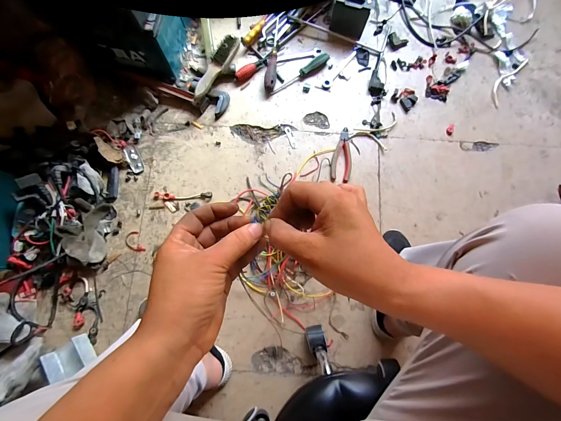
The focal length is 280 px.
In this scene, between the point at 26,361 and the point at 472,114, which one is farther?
the point at 472,114

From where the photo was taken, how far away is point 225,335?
0.63m

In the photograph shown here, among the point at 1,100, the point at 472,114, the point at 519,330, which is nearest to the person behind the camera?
the point at 519,330

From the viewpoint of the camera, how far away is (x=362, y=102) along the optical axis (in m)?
0.77

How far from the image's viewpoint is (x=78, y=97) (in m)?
0.67

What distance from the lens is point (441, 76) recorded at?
30.90 inches

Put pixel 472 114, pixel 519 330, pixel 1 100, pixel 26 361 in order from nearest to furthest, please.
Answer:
1. pixel 519 330
2. pixel 26 361
3. pixel 1 100
4. pixel 472 114

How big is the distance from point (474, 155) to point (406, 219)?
26.3 cm

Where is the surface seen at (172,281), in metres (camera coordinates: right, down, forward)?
(-0.081, 0.053, 0.206)

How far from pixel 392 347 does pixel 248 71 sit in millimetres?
783

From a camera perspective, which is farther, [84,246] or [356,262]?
[84,246]

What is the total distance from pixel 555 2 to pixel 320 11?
2.371ft

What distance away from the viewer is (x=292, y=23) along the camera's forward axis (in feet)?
2.61

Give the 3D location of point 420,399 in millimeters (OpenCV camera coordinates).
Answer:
(168, 227, 334)

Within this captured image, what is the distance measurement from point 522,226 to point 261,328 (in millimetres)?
538

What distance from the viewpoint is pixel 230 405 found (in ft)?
1.99

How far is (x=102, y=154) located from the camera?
668mm

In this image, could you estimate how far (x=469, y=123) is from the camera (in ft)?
2.50

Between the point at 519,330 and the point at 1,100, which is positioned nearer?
the point at 519,330

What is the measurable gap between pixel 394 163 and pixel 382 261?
23.56 inches

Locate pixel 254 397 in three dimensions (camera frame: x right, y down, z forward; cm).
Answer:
(-5.7, 41.3, 61.2)

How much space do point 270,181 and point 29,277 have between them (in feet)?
1.99

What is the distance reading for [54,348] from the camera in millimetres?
614
